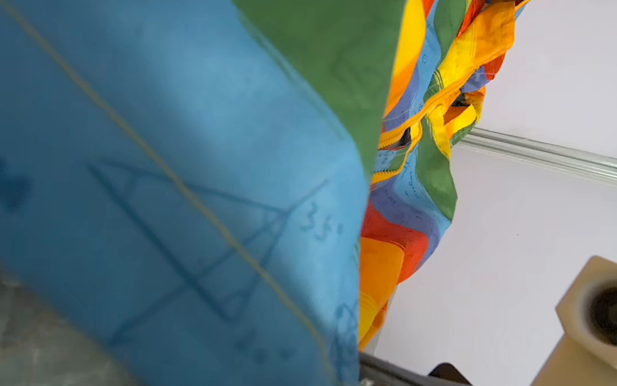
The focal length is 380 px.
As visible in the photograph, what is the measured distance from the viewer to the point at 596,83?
2.191 ft

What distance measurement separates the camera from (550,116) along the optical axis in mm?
770

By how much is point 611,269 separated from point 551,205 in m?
0.78

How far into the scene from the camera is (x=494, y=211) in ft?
2.69

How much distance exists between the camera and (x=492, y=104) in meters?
0.81

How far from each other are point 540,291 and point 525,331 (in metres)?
0.08

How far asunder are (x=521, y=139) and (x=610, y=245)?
0.26 meters

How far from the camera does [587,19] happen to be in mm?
592

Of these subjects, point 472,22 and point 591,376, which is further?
point 472,22

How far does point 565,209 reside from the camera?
79.5 cm

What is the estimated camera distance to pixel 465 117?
482 mm

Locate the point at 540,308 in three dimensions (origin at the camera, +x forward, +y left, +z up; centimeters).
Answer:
(72.7, -44.2, -20.4)

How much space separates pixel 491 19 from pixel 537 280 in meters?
0.55

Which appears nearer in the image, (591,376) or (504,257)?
(591,376)

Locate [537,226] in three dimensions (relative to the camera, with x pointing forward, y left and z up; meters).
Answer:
(0.792, -0.475, -0.066)

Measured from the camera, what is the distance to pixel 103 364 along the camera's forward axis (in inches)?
4.96
